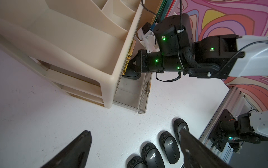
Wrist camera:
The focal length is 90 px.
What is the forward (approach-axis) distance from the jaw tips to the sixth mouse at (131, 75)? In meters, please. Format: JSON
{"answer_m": 0.280}
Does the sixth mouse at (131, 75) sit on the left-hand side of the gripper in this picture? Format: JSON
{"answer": true}
